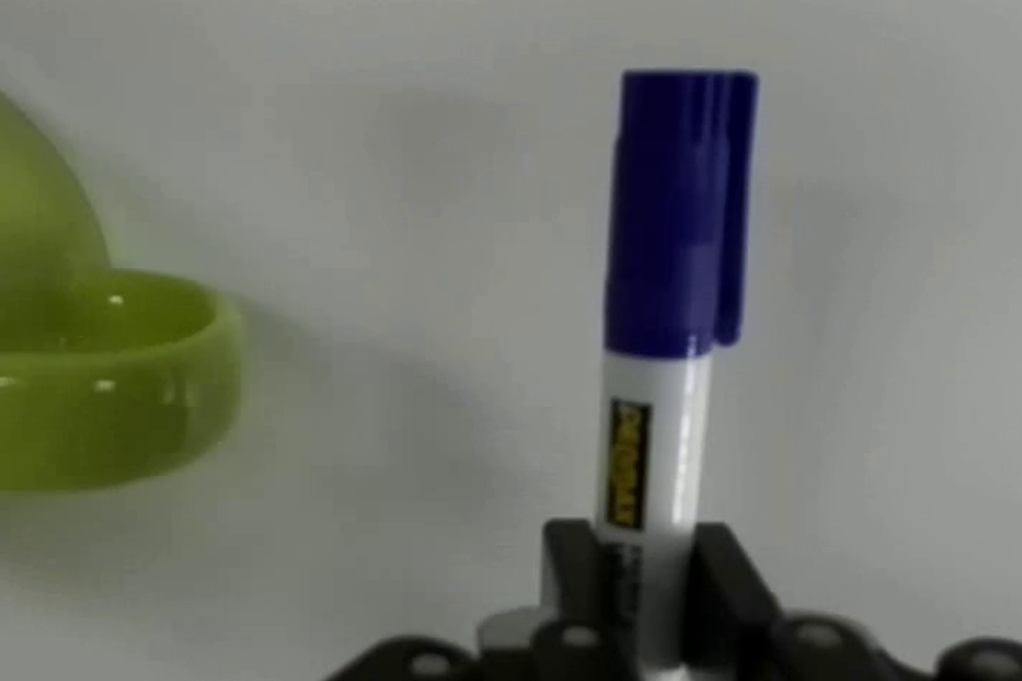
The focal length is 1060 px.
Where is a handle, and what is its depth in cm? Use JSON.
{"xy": [54, 390], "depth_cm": 12.2}
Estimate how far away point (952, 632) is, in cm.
21.0
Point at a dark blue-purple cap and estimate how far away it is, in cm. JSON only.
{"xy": [688, 108], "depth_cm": 13.6}
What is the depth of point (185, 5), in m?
0.180
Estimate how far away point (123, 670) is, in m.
0.226
